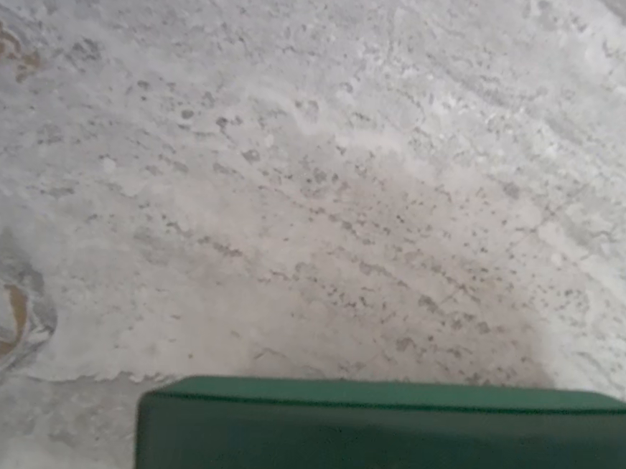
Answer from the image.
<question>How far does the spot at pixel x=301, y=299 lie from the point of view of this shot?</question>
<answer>Somewhere near 11.2cm.</answer>
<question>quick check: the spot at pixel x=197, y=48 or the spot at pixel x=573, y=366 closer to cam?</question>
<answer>the spot at pixel x=573, y=366</answer>
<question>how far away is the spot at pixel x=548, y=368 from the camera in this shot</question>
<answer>Roughly 10.2cm.</answer>
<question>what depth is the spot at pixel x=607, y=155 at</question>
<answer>I'd say 10.7cm.</answer>
